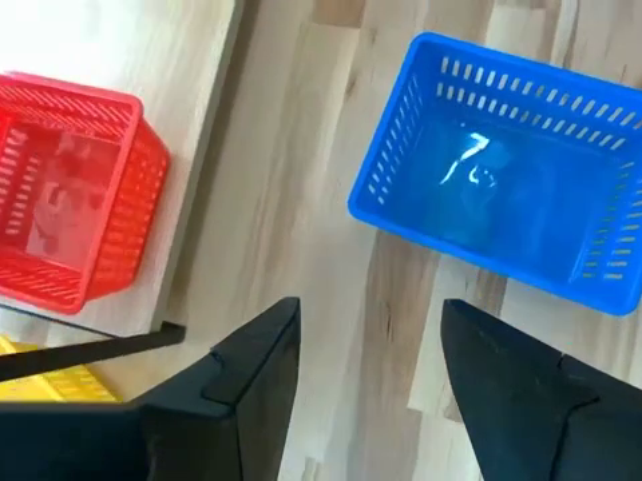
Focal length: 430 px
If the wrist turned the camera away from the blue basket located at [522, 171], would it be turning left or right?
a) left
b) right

a) left

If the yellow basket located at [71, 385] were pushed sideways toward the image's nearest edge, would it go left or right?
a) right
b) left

b) left

